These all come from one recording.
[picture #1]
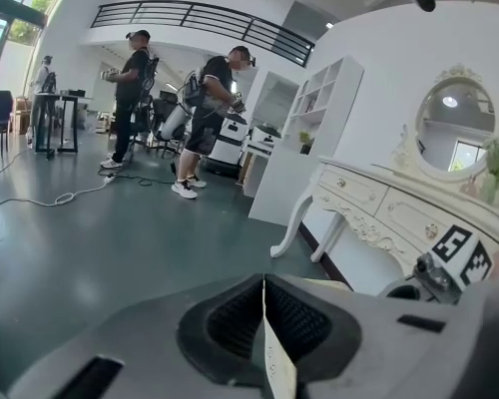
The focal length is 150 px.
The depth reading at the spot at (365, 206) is 18.3 inches.
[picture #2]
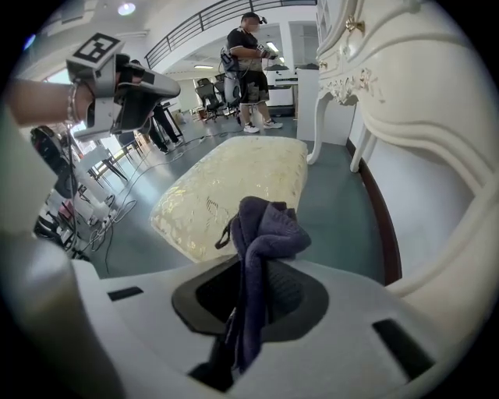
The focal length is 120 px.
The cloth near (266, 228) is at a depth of 4.1 inches.
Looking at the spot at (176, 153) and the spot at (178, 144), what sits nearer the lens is the spot at (176, 153).
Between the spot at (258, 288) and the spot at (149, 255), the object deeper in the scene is the spot at (149, 255).
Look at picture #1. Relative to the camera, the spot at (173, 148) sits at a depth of 119.3 inches.
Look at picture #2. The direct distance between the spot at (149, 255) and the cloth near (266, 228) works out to 33.0 inches.
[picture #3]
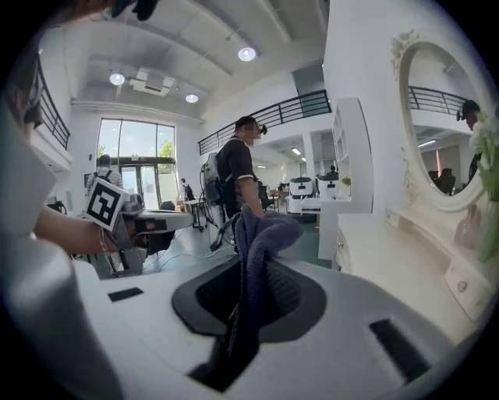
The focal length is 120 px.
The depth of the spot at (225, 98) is 174.8 inches.
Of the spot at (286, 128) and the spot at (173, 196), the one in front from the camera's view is the spot at (286, 128).
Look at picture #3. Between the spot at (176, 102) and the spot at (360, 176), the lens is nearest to the spot at (360, 176).
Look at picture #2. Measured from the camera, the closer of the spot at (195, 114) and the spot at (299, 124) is the spot at (299, 124).
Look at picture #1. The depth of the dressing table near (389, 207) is 14.6 inches.
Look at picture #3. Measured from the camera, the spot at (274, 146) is 171.9 inches away.
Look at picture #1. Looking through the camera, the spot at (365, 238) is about 16.7 inches away.
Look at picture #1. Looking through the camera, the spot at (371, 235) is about 15.9 inches away.
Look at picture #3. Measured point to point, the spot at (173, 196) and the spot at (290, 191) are 205.4 inches apart.
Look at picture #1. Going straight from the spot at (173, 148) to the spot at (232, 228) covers 107.5 inches.
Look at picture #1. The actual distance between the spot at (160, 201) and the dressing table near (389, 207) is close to 59.5 inches.
